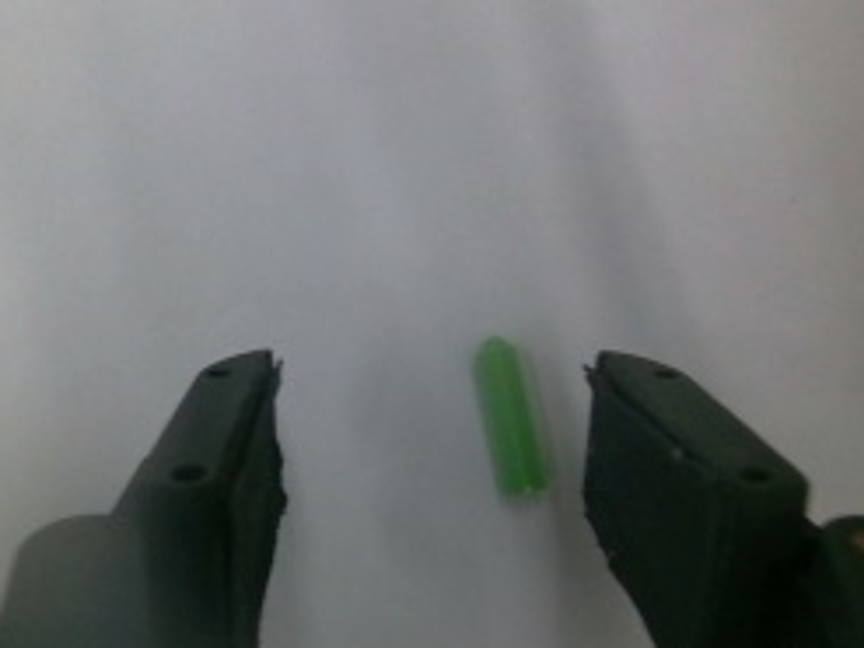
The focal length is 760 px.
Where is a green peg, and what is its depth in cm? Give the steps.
Pixel: (512, 418)
Edge pixels: (492, 337), (526, 497)
Span in pixels = sqrt((526 - 492)^2 + (497 - 337)^2) = 164 px
Physical span: about 2.6 cm
Depth = focal length * physical span / span in pixels = 760 * 2.6 / 164 = 12.0 cm
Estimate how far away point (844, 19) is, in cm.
12.1
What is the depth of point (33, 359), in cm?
13.2
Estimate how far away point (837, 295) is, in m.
0.12
